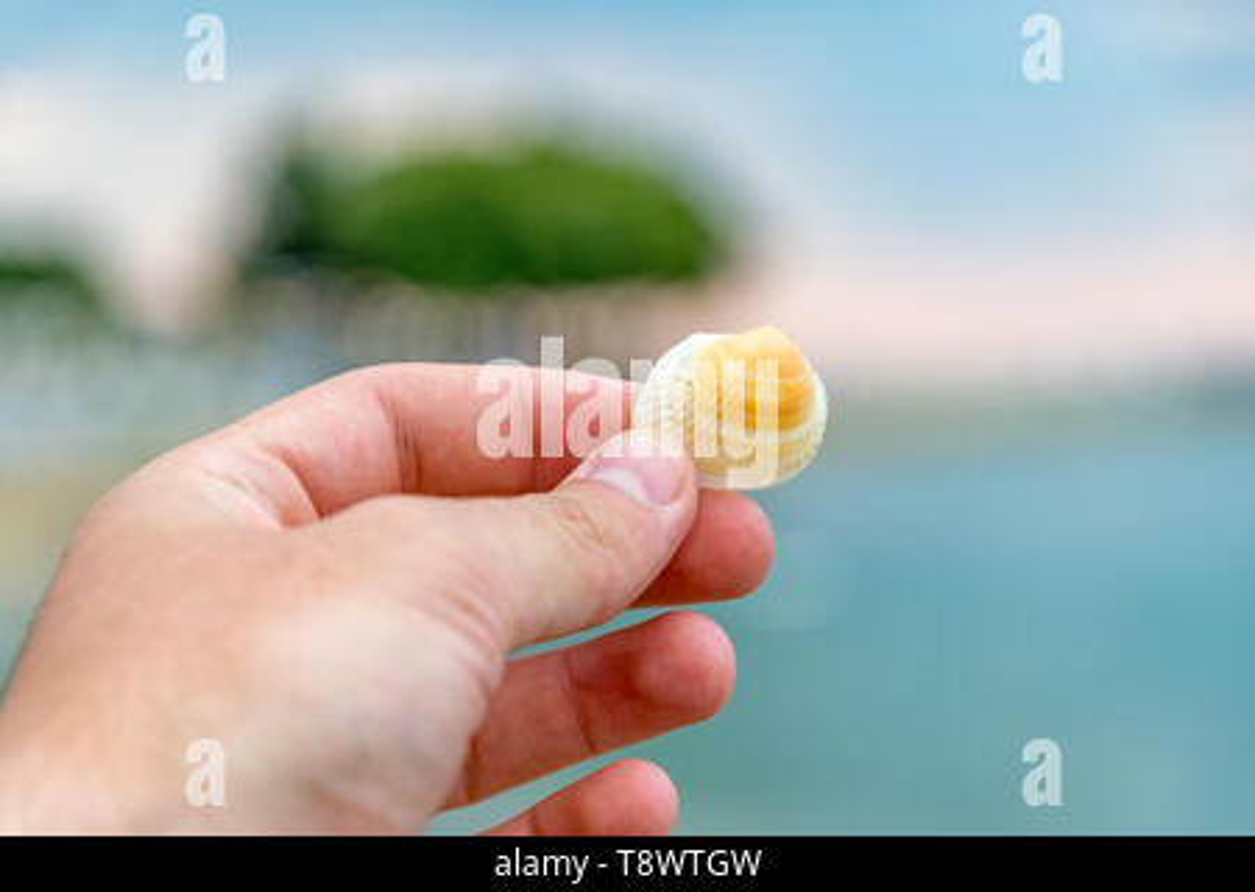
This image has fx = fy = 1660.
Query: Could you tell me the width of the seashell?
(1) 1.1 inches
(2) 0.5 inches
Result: 1
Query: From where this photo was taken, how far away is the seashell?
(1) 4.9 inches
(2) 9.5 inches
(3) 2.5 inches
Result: 2
